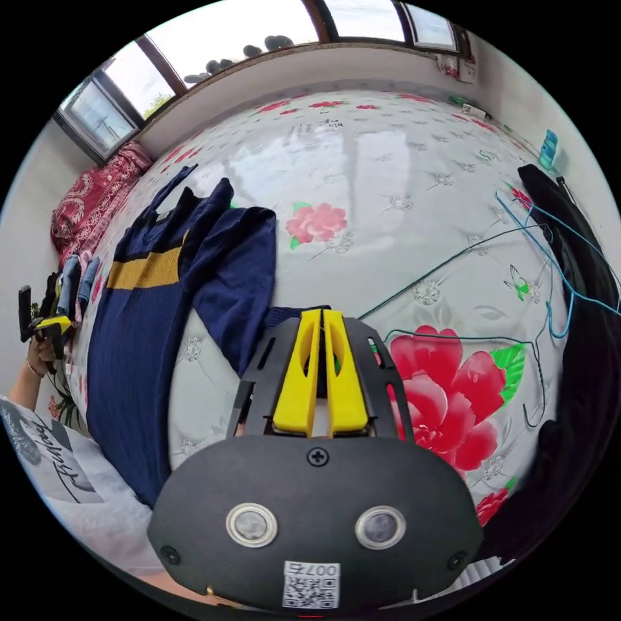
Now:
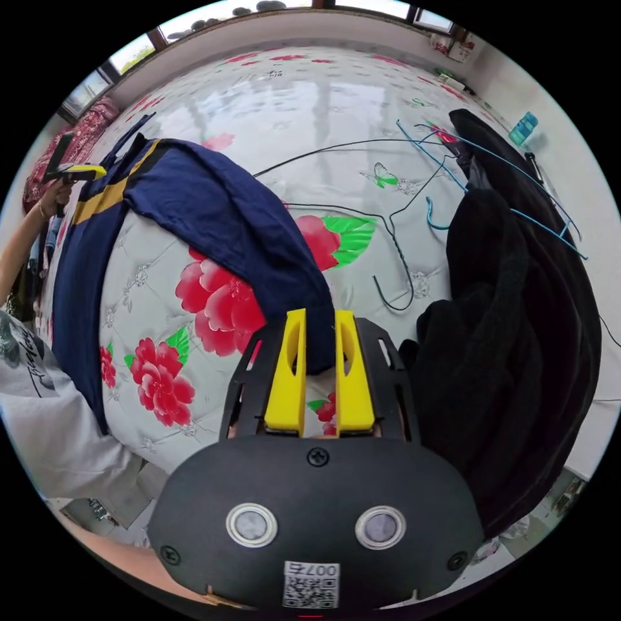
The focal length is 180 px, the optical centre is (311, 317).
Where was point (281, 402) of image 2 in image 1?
moved
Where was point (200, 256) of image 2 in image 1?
hidden
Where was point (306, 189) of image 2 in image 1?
[472, 314]
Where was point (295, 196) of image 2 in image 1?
[465, 325]
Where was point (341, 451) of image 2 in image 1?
on the gripper
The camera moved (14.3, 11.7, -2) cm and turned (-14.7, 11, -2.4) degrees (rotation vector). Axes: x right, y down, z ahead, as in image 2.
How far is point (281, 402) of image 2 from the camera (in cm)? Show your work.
Match in image 1: it moved, so can't triangulate
Depth ≈ 6.6 cm
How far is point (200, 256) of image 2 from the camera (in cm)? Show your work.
Match in image 1: hidden, so can't triangulate
Depth ≈ 18.6 cm
